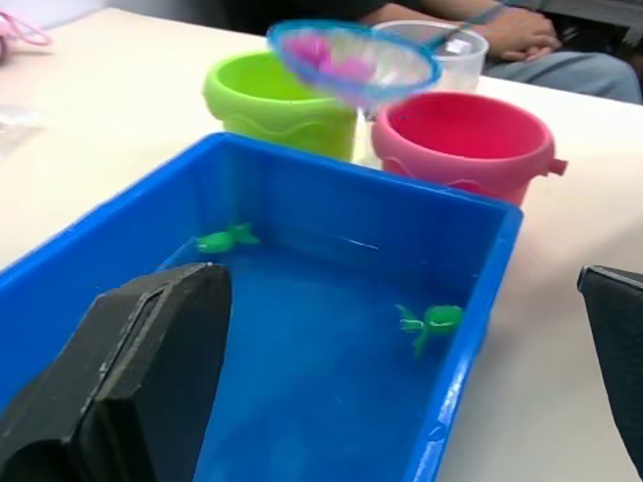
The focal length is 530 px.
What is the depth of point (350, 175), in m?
0.294
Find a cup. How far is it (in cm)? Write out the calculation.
Position in the image: (260, 101)
Endpoints: (206, 80), (355, 119)
Span in pixels = √((355 - 206)² + (119 - 80)²) = 154 px
Physical span ≈ 9.8 cm
Distance from the camera = focal length · physical span / span in pixels = 530 · 9.8 / 154 = 33.7 cm
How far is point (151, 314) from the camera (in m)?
0.068
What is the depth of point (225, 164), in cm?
31.3
